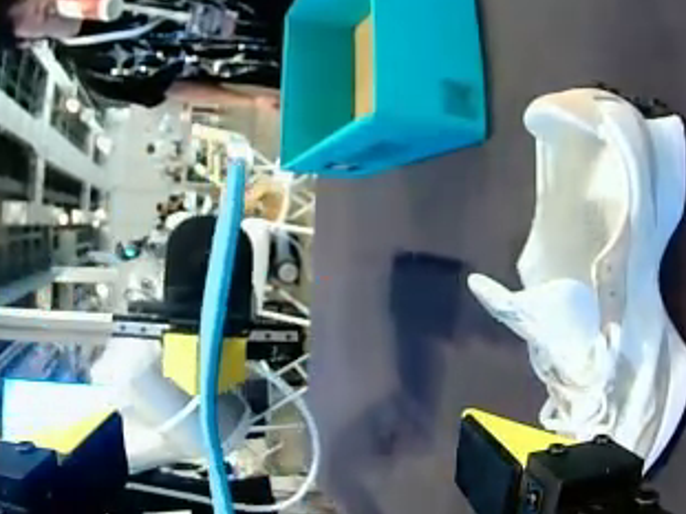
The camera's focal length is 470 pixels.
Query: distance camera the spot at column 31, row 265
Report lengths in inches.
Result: 253.5 in
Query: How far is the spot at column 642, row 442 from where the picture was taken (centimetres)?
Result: 24.4 cm
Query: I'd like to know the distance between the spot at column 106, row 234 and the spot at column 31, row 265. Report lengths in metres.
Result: 1.480 m
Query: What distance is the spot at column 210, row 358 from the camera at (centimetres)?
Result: 20.0 cm
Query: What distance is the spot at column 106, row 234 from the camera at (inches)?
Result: 265.4 in
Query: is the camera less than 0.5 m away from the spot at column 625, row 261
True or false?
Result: true
